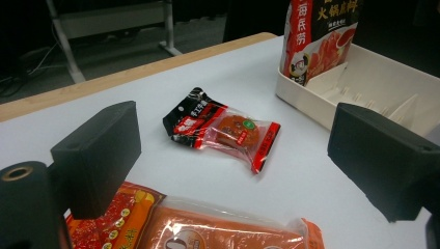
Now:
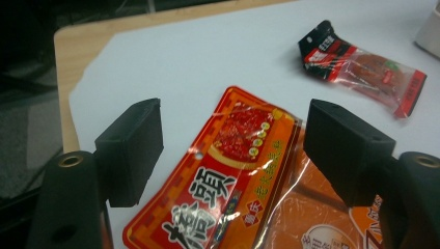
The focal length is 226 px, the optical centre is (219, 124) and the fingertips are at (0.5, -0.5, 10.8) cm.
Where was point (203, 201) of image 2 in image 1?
out of view
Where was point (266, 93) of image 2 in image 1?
[135, 173]
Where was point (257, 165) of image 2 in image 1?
out of view
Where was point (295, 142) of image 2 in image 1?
[147, 227]
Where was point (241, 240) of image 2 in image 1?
out of view
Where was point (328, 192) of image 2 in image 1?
out of view
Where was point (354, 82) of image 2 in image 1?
[218, 145]
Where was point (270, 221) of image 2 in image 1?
out of view
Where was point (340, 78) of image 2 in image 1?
[205, 144]
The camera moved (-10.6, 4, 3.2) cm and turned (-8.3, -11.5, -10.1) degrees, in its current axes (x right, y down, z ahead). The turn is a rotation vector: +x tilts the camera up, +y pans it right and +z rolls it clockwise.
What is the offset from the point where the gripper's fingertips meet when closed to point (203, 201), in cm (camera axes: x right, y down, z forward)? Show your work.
In image 1: out of view, so can't triangulate
Depth by eye ≈ 17.5 cm
Right of the camera = (x - centre x) × depth / focal length = (203 - 219) × 17.5 / 226 = -1.2 cm
Down from the camera = (y - centre y) × depth / focal length = (201 - 124) × 17.5 / 226 = 6.0 cm
Offset = (right, down, depth) - fingertips = (-1.2, 6.0, 17.5) - (0.5, -0.5, 10.8) = (-1.7, 6.5, 6.7) cm
Between the fingers? no
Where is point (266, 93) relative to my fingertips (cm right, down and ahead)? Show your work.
In image 1: (135, 173)
Lens distortion: small
With the camera's turn undone = (135, 173) rotated by (8.3, 11.5, 10.1) degrees = (181, 127)
Disparity in x = 181 - 266 = -85 px
Pixels from centre = 181 - 219 = -38 px
Depth = (focal length × move right - pixels from centre × move ahead) / disparity = (226 × (-10.6) - (-38) × 3.2) / (-85) = (-2395.6 - (-121.6)) / (-85) = -2274 / (-85) = 26.8 cm
Right of the camera = (x - centre x) × depth / focal length = (266 - 219) × 26.8 / 226 = 5.6 cm
Down from the camera = (y - centre y) × depth / focal length = (93 - 124) × 26.8 / 226 = -3.7 cm
Offset = (right, down, depth) - fingertips = (5.6, -3.7, 26.8) - (0.5, -0.5, 10.8) = (5.1, -3.2, 16.0) cm
Between the fingers? no
